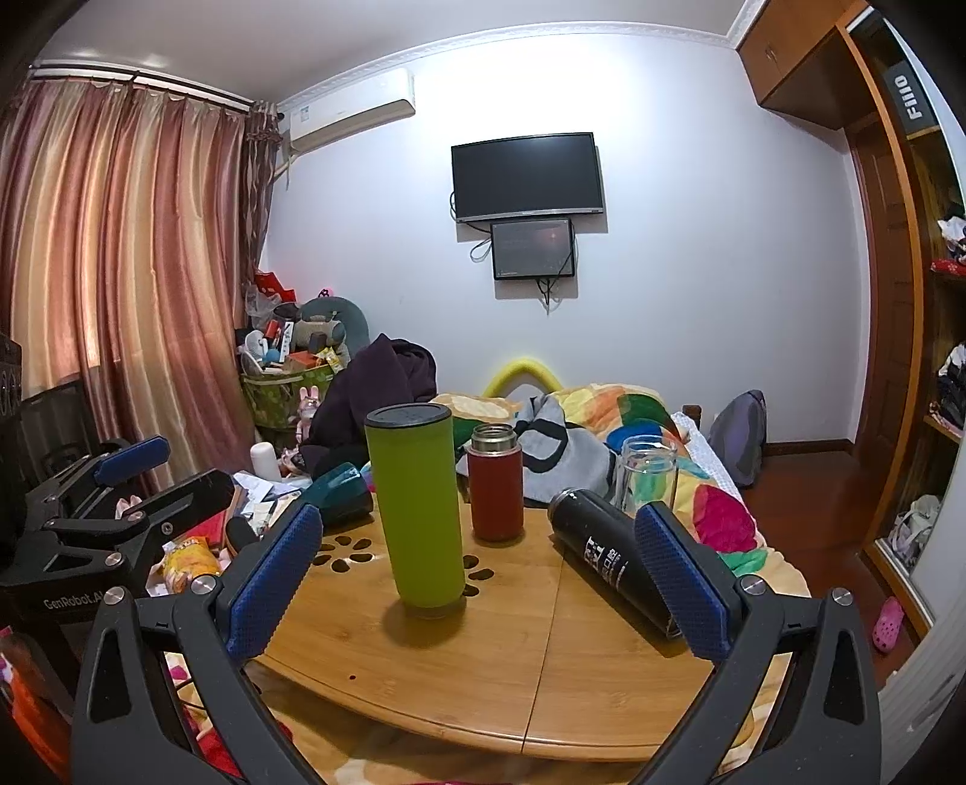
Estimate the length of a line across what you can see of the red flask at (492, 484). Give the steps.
True span ≈ 6.0 cm
Opposite edges: (467, 486), (522, 483)
Apparent span = √((522 - 467)² + (486 - 483)²) = 55 px
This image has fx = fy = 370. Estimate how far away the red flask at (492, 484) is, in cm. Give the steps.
Distance = focal length × true span / apparent span = 370 × 6.0 / 55 = 40.4 cm
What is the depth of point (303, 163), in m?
1.92
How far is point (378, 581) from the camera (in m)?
0.34
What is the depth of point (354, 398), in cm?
113.8
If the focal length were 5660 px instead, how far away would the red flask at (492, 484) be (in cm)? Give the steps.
Distance = focal length × true span / apparent span = 5660 × 6.0 / 55 = 617.5 cm
